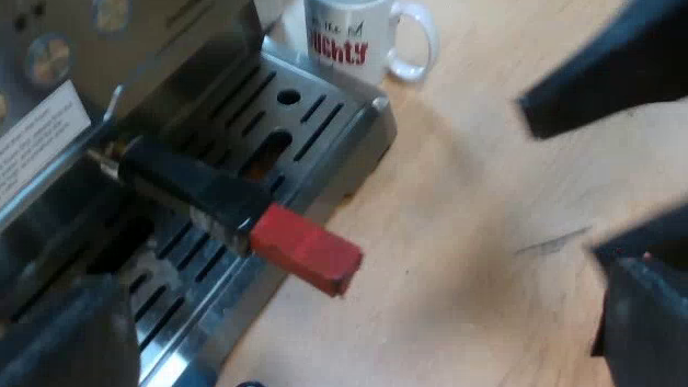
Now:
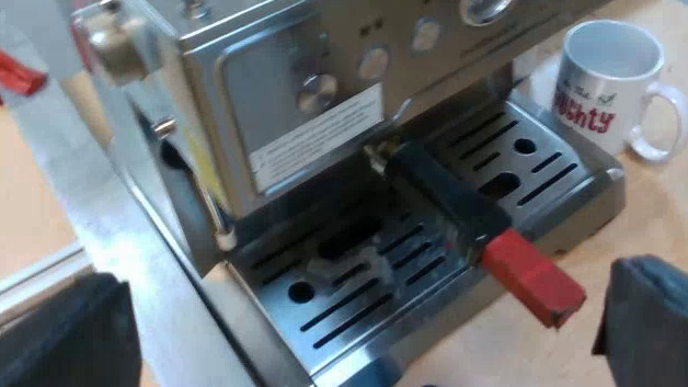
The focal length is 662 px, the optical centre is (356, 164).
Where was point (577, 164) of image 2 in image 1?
[343, 103]
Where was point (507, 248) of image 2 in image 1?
[273, 227]
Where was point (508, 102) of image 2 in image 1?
[263, 53]
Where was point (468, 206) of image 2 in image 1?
[225, 192]
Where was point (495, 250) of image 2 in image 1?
[262, 233]
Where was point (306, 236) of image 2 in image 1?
[67, 261]
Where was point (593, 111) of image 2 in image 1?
[346, 44]
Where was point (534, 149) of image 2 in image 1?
[298, 98]
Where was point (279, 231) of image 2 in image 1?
[33, 265]
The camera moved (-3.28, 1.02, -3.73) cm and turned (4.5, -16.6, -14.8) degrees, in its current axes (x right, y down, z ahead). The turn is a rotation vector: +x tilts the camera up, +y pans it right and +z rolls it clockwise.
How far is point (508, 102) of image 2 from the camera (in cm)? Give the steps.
In image 1: (263, 53)
Lens distortion: small
Corrected for the turn = (263, 53) rotated by (-4.5, 16.6, 14.8) degrees = (479, 110)
Parallax in x = 479 - 508 = -29 px
Pixels from centre = 479 - 356 = 123 px
Depth = (focal length · move right - pixels from centre · move ahead) / parallax = (662 · (-3.28) - 123 · (-3.73)) / (-29) = (-2171.36 - (-458.79)) / (-29) = -1712.57 / (-29) = 59.1 cm
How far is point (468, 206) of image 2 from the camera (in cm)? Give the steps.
In image 1: (225, 192)
Lens distortion: small
Corrected for the turn = (225, 192) rotated by (-4.5, 16.6, 14.8) degrees = (407, 234)
Parallax in x = 407 - 468 = -61 px
Pixels from centre = 407 - 356 = 51 px
Depth = (focal length · move right - pixels from centre · move ahead) / parallax = (662 · (-3.28) - 51 · (-3.73)) / (-61) = (-2171.36 - (-190.23)) / (-61) = -1981.13 / (-61) = 32.5 cm
